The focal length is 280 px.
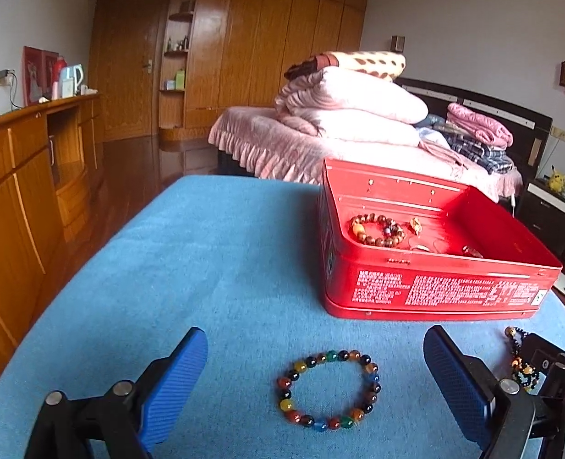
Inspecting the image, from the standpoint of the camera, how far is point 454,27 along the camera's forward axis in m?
1.99

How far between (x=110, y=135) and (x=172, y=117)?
93.1 centimetres

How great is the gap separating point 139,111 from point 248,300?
12.531 ft

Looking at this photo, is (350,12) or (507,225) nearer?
(507,225)

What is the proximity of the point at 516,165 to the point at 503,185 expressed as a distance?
55.0 centimetres

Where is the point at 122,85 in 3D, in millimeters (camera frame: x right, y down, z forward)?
(-2111, -1870, 2862)

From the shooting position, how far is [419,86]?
2.61 meters

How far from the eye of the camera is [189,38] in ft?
8.32

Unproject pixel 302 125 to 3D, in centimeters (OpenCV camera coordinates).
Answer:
(8.1, -46.4, 119.9)

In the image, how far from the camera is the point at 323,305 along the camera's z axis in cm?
22.2

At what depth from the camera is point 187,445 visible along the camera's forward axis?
11.4cm

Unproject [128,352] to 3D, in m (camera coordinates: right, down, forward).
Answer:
(-0.111, 0.083, 0.164)

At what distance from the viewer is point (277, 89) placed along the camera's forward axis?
3290 millimetres

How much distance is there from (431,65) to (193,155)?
8.853 feet

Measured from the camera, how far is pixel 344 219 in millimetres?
368

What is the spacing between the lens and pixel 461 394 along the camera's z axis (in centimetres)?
6.4

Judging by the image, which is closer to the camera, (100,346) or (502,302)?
(100,346)

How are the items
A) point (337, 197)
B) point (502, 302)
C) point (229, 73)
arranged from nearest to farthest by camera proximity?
1. point (502, 302)
2. point (337, 197)
3. point (229, 73)

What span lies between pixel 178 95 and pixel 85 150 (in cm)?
183.0

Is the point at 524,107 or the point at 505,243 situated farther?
the point at 524,107

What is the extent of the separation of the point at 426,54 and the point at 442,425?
11.400 feet

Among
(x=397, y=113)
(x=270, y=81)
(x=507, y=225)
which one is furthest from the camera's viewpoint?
(x=270, y=81)

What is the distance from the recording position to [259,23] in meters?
2.73
